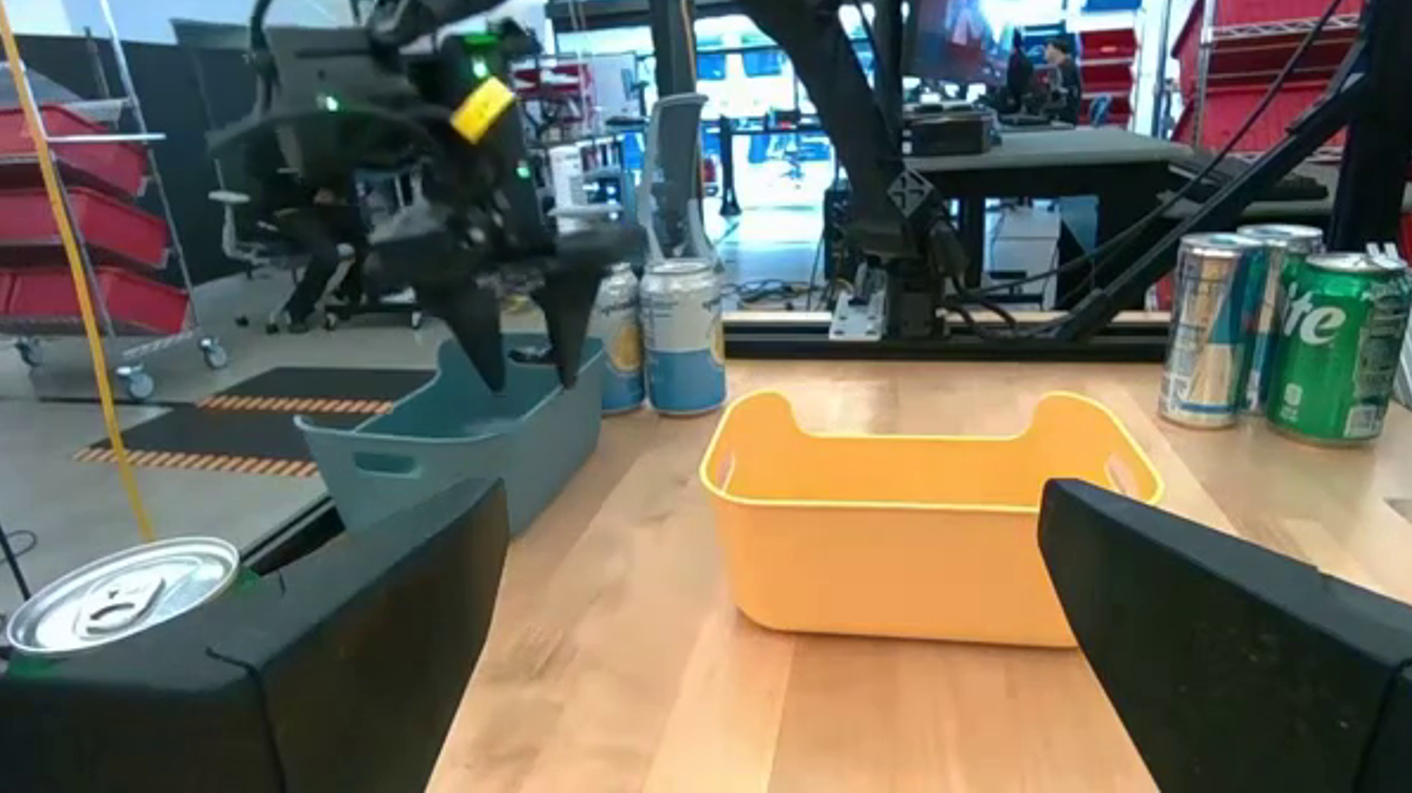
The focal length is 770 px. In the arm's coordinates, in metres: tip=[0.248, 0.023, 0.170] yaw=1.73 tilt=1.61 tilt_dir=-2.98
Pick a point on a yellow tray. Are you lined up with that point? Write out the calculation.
Yellow tray: pixel (875, 521)
Going straight down, the gripper lands: below the image
Error right in the image ≈ 0.045 m
Error up in the image ≈ 0.194 m
Image right, in the arm's axes = (cos(yaw), sin(yaw)) = (cos(1.73), sin(1.73)) = (-0.159, 0.987)
Image up, in the arm's axes = (-sin(yaw), cos(yaw)) = (-0.987, -0.159)
Move = error right × image right + error up × image up = 0.045 × (-0.159, 0.987) + 0.194 × (-0.987, -0.159) = (-0.199, 0.014) m
New position = tip + move = (0.248, 0.023) + (-0.199, 0.014) = (0.049, 0.037) m
Length of the move = √((-0.199)² + 0.014²) = 0.199 m
Lined up (within 0.02 m)? 0.199 ≥ 0.02, so no
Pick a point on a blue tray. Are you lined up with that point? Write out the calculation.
Blue tray: pixel (408, 441)
Going straight down, the gripper lands: below the image
Error right in the image ≈ -0.194 m
Error up in the image ≈ 0.294 m
Image right, in the arm's axes = (cos(yaw), sin(yaw)) = (cos(1.73), sin(1.73)) = (-0.159, 0.987)
Image up, in the arm's axes = (-sin(yaw), cos(yaw)) = (-0.987, -0.159)
Move = error right × image right + error up × image up = -0.194 × (-0.159, 0.987) + 0.294 × (-0.987, -0.159) = (-0.259, -0.238) m
New position = tip + move = (0.248, 0.023) + (-0.259, -0.238) = (-0.011, -0.215) m
Length of the move = √((-0.259)² + (-0.238)²) = 0.352 m
Lined up (within 0.02 m)? 0.352 ≥ 0.02, so no
